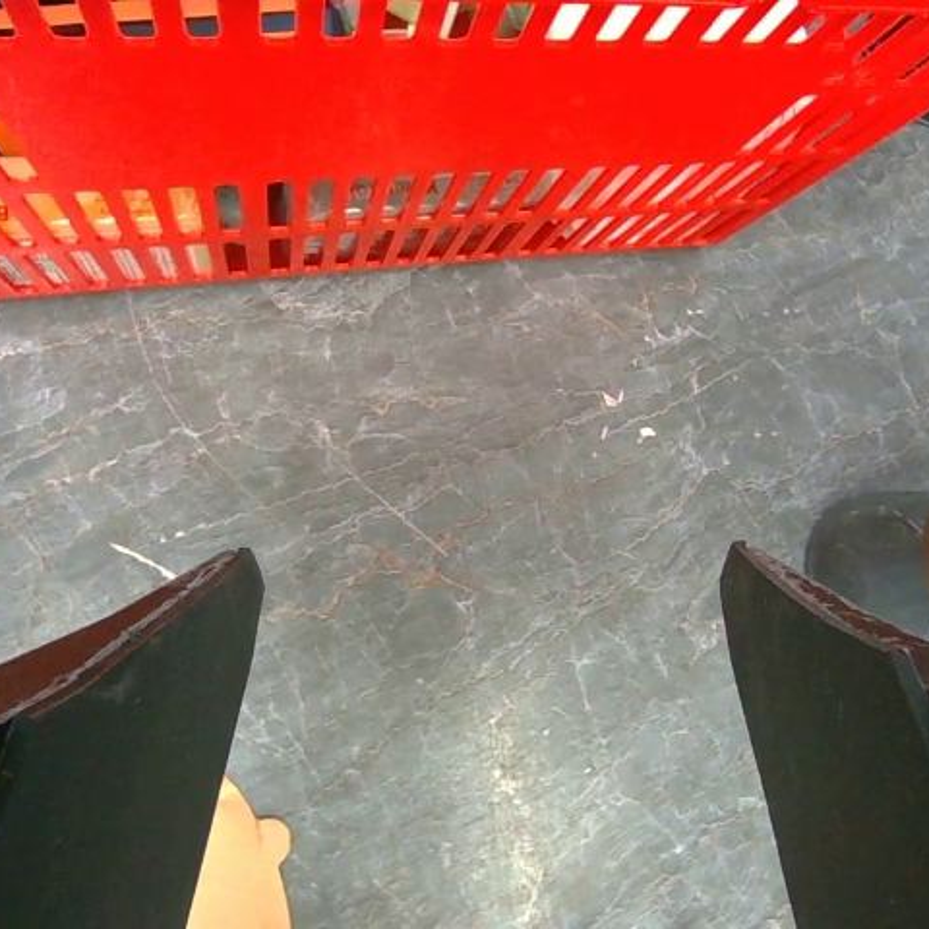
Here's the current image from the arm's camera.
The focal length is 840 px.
Moving straight along its axis, the tool tip reaches the level of the red basket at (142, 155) after 156 mm.
From the hand's current position, the red basket is to the left.
